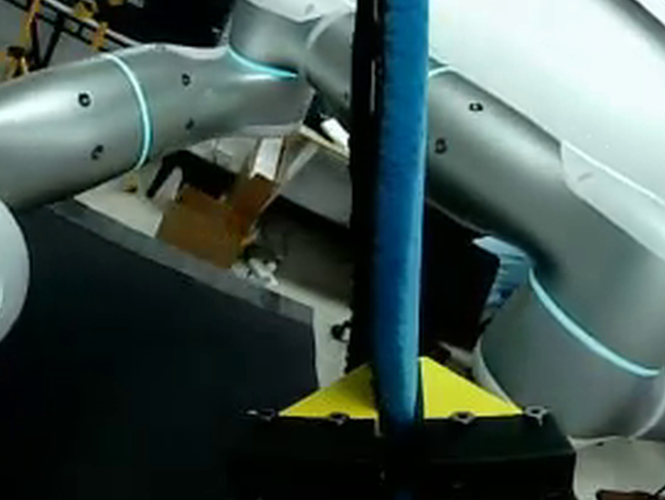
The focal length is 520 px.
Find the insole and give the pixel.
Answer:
(402, 50)

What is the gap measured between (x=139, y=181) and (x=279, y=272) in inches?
38.11

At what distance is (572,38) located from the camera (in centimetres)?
301.5

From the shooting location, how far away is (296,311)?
109.2 cm

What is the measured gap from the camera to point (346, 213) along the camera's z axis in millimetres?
3552

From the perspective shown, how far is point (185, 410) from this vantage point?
0.70 m

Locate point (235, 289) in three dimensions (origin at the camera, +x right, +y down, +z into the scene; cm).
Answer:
(-19.8, 8.3, 104.9)

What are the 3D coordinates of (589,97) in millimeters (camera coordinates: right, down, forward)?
(1786, -1031, 3193)

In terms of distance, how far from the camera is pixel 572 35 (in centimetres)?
300.8

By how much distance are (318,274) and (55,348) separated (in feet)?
8.11

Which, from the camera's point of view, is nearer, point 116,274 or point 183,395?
point 183,395

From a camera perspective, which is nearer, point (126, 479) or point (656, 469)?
point (126, 479)

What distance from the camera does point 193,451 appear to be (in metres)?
0.65

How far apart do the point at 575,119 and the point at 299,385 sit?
3.15 metres

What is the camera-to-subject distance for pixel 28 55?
2.55 metres

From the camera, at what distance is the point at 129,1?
239.0cm

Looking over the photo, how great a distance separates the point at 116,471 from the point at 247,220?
6.559ft

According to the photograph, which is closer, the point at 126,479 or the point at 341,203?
the point at 126,479
